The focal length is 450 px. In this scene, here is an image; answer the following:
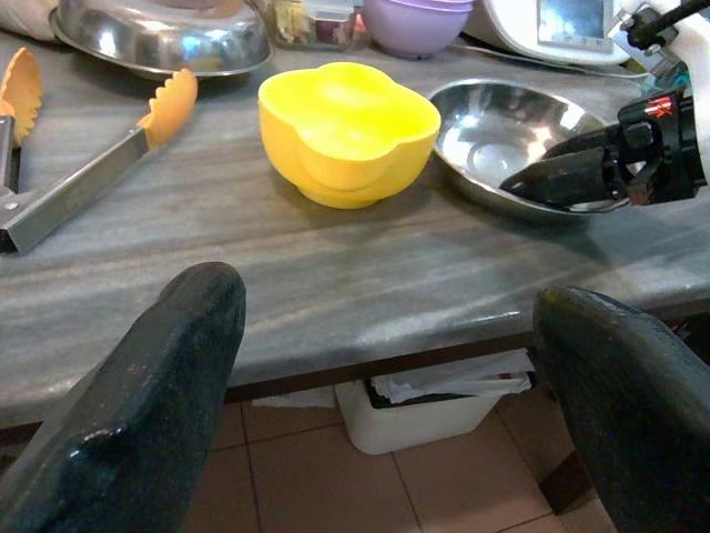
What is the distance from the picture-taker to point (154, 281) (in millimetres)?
209

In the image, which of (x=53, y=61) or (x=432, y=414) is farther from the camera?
(x=432, y=414)

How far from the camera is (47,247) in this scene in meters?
0.212

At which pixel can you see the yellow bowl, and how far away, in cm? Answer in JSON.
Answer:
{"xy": [343, 129], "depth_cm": 30.0}

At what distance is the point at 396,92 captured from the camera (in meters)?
0.301

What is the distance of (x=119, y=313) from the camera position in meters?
0.193

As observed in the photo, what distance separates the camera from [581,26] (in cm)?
58.6

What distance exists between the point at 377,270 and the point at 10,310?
0.537 feet

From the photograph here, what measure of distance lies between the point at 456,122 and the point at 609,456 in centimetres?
31.2

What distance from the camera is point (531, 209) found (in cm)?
27.7

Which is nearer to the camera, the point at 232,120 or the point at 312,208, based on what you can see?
the point at 312,208

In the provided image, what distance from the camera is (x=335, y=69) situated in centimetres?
30.1

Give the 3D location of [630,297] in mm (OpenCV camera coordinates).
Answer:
(152, 17, 252)

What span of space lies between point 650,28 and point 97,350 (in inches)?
11.48

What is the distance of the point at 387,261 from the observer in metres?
0.245

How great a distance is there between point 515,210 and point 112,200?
234 mm

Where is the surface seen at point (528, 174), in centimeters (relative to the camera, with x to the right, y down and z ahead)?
(10.7, -5.8, 28.3)

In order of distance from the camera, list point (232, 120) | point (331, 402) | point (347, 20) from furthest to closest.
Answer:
point (331, 402) → point (347, 20) → point (232, 120)
